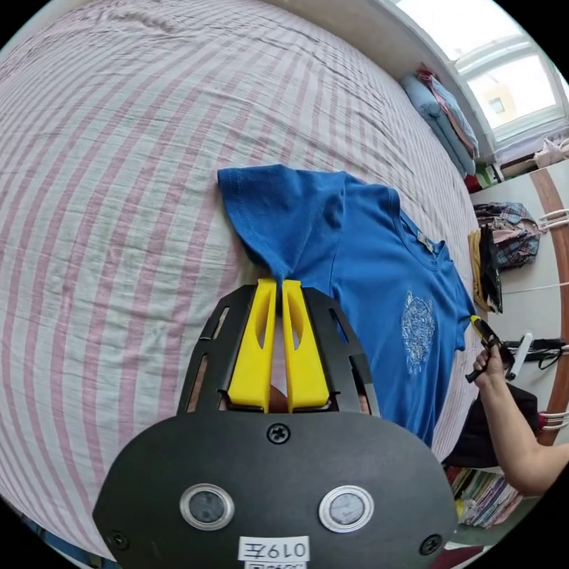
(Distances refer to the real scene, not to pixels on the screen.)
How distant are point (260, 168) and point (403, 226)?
0.358 m

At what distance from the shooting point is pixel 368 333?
0.997 feet

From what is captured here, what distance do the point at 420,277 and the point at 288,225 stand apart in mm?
363

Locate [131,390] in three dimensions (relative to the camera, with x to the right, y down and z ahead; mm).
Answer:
(-163, 116, 155)

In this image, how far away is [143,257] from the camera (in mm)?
181

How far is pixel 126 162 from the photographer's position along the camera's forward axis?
16.9cm

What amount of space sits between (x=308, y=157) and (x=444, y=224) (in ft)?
2.073

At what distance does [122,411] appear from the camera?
0.475ft

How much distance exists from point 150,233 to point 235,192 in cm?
11.4

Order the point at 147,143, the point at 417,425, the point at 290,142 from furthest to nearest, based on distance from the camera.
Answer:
the point at 417,425 > the point at 290,142 > the point at 147,143

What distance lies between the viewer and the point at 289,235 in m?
0.251

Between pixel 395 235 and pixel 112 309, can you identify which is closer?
pixel 112 309

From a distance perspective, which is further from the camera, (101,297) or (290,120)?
(290,120)

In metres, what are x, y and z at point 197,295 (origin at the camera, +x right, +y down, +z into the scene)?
(-0.095, 0.013, 0.206)

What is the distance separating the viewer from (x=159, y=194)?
7.54 inches

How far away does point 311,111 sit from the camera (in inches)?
12.95

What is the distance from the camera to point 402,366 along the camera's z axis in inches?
13.59

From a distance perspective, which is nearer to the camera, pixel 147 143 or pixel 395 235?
pixel 147 143

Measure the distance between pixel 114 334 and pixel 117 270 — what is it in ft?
0.225

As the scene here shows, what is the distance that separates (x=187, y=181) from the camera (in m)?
0.208

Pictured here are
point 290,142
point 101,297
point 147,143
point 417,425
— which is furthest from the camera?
point 417,425

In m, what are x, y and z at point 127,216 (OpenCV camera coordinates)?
(-0.176, -0.076, 0.172)

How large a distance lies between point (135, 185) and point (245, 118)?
0.206 metres
